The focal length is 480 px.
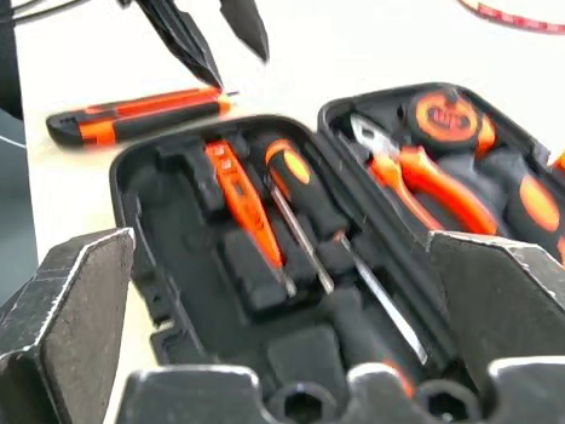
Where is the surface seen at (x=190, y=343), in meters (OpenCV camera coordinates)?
(-0.042, 0.060, 0.216)

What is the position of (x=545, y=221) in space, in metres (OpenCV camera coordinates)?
(0.151, 0.006, 0.285)

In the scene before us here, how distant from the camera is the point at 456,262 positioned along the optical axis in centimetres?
9.4

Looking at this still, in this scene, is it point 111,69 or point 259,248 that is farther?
point 111,69

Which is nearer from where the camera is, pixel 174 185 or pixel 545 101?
pixel 174 185

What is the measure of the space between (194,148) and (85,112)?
0.10m

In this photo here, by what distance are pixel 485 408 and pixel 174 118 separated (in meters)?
0.32

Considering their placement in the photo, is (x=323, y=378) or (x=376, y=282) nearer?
(x=323, y=378)

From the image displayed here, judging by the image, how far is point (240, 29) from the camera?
33.8 cm

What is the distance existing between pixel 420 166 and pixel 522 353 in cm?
24.7

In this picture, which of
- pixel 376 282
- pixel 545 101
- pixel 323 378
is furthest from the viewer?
pixel 545 101

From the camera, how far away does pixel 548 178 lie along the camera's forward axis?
0.31 metres

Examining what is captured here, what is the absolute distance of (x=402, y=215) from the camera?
0.29 m

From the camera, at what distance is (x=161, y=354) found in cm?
20.9

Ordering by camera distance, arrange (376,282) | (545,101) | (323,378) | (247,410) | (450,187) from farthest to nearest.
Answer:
1. (545,101)
2. (450,187)
3. (376,282)
4. (323,378)
5. (247,410)

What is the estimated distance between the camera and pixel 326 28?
18.45 inches

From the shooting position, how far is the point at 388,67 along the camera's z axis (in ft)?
1.36

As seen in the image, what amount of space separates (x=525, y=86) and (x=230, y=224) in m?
0.28

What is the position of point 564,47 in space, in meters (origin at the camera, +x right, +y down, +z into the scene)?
(0.256, -0.149, 0.458)

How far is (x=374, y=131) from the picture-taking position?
338 millimetres

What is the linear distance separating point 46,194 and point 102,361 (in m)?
0.26

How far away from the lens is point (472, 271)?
8.8 cm

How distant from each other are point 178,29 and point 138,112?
6.8 cm
